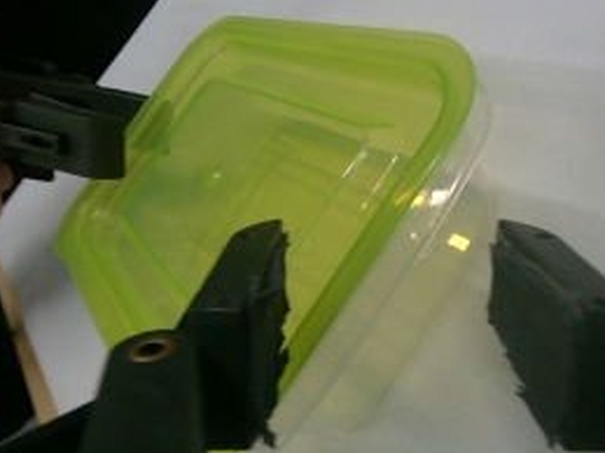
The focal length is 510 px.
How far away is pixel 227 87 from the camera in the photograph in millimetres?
200

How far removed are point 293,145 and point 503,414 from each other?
0.111 metres

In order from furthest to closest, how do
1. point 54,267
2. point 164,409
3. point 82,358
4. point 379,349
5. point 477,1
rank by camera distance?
1. point 54,267
2. point 82,358
3. point 477,1
4. point 379,349
5. point 164,409

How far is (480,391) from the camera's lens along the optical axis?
0.126m

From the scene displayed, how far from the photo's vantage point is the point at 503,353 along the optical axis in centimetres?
12.6

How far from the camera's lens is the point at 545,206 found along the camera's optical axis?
13.6cm

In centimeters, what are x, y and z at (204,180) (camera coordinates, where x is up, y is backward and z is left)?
(1.7, -19.7, 3.7)

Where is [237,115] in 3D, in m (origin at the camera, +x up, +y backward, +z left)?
(0.042, -0.197, 0.024)

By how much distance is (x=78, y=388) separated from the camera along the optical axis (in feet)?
0.809

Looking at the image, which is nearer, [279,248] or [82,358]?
[279,248]

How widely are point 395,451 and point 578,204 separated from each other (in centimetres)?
8.2

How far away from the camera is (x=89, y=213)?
20.1cm

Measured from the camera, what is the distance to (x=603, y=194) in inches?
5.01

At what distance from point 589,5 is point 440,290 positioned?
0.344ft

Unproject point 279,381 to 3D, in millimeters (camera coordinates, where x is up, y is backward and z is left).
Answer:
(-27, -89, 4)

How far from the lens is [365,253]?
94mm

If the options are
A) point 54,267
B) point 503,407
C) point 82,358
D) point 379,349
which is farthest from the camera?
point 54,267

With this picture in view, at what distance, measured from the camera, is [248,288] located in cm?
7.8

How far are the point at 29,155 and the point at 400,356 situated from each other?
17.6 centimetres

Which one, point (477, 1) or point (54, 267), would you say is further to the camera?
point (54, 267)

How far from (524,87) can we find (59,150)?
0.573 feet

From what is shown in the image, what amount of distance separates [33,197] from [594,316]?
0.428m

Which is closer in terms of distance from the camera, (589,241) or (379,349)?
(589,241)
